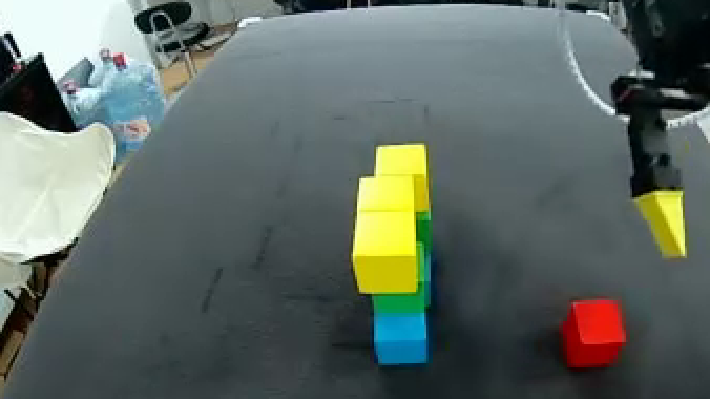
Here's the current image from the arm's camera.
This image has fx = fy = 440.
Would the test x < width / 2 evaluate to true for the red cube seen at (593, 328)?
no
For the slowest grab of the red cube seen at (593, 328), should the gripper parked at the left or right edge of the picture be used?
left
